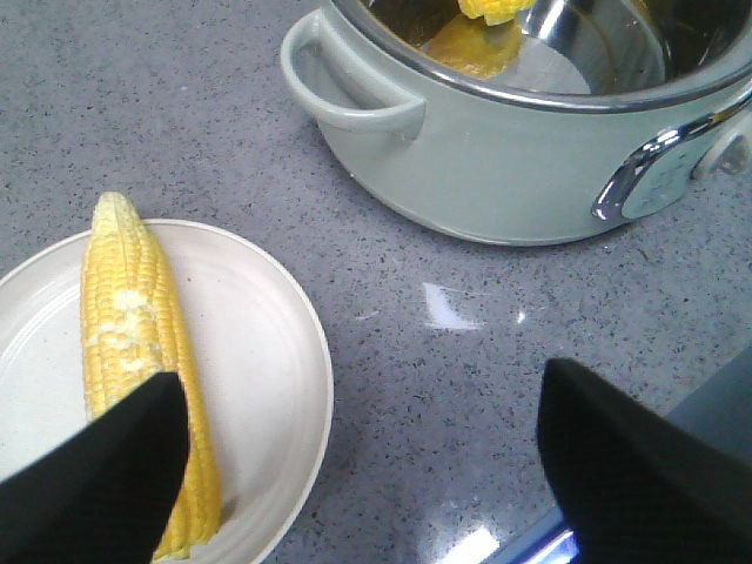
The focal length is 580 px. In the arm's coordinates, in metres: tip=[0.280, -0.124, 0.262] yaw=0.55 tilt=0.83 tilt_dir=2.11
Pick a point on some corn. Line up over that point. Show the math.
Corn: at (134, 335)
Where the gripper would land: (347, 480)
Error right in the image ≈ -0.102 m
Error up in the image ≈ 0.060 m
Image right, in the arm's axes = (cos(yaw), sin(yaw)) = (cos(0.55), sin(0.55)) = (0.853, 0.523)
Image up, in the arm's axes = (-sin(yaw), cos(yaw)) = (-0.523, 0.853)
Move = error right · image right + error up · image up = -0.102 · (0.853, 0.523) + 0.060 · (-0.523, 0.853) = (-0.118, -0.002) m
New position = tip + move = (0.280, -0.124) + (-0.118, -0.002) = (0.162, -0.126) m
Distance to move = √((-0.118)² + (-0.002)²) = 0.118 m
Lined up already (within 0.02 m)? 0.118 ≥ 0.02, so no
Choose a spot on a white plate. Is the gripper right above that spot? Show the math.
White plate: at (260, 341)
Where the gripper would land: (347, 480)
Error right in the image ≈ -0.049 m
Error up in the image ≈ 0.071 m
Image right, in the arm's axes = (cos(yaw), sin(yaw)) = (cos(0.55), sin(0.55)) = (0.853, 0.523)
Image up, in the arm's axes = (-sin(yaw), cos(yaw)) = (-0.523, 0.853)
Move = error right · image right + error up · image up = -0.049 · (0.853, 0.523) + 0.071 · (-0.523, 0.853) = (-0.079, 0.035) m
New position = tip + move = (0.280, -0.124) + (-0.079, 0.035) = (0.201, -0.089) m
Distance to move = √((-0.079)² + 0.035²) = 0.086 m
Lined up (within 0.02 m)? 0.086 ≥ 0.02, so no
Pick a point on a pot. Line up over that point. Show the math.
Pot: at (623, 96)
Where the gripper would land: (347, 480)
Error right in the image ≈ 0.108 m
Error up in the image ≈ 0.136 m
Image right, in the arm's axes = (cos(yaw), sin(yaw)) = (cos(0.55), sin(0.55)) = (0.853, 0.523)
Image up, in the arm's axes = (-sin(yaw), cos(yaw)) = (-0.523, 0.853)
Move = error right · image right + error up · image up = 0.108 · (0.853, 0.523) + 0.136 · (-0.523, 0.853) = (0.021, 0.172) m
New position = tip + move = (0.280, -0.124) + (0.021, 0.172) = (0.301, 0.048) m
Distance to move = √(0.021² + 0.172²) = 0.173 m
Lined up already (within 0.02 m)? 0.173 ≥ 0.02, so no
